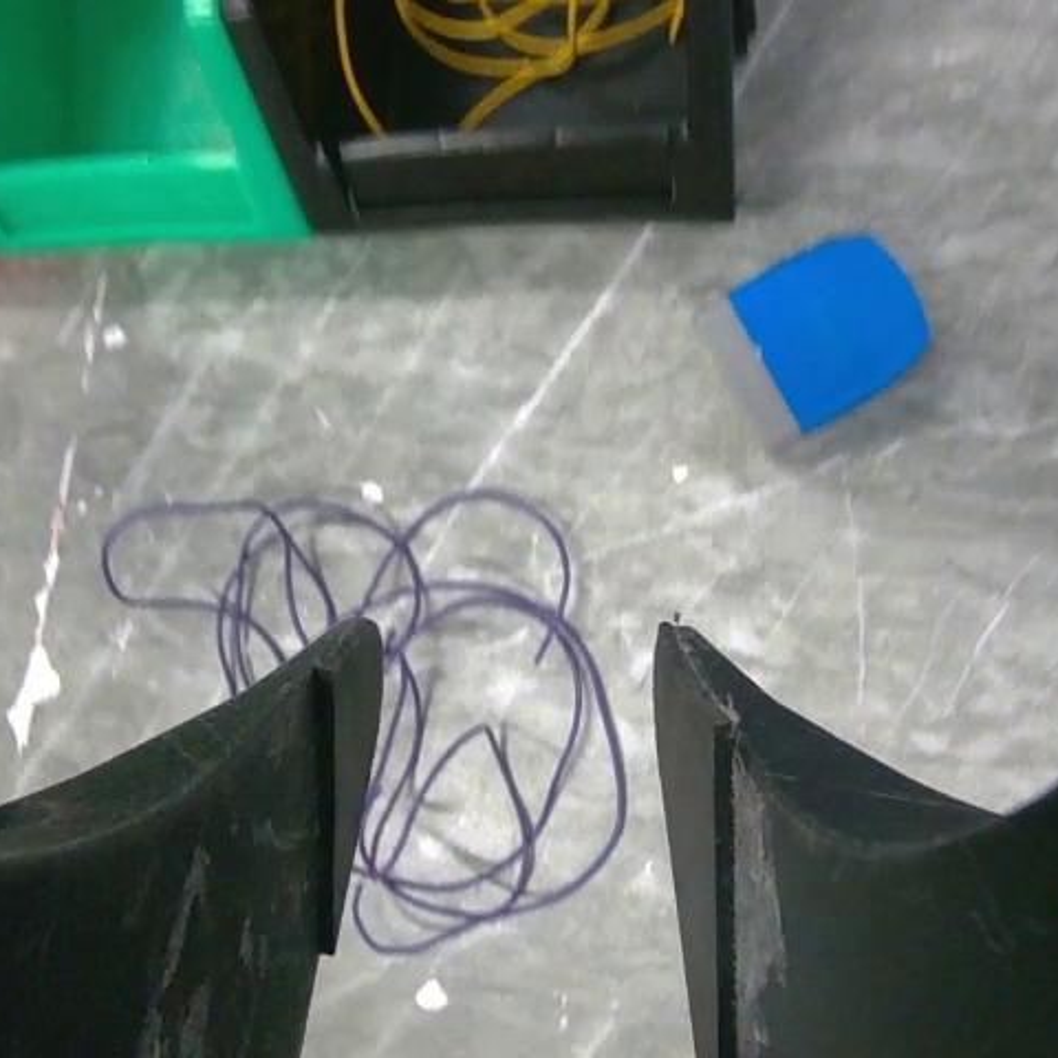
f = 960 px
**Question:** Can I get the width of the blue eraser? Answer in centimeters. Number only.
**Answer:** 5.1

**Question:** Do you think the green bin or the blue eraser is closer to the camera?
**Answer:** blue eraser

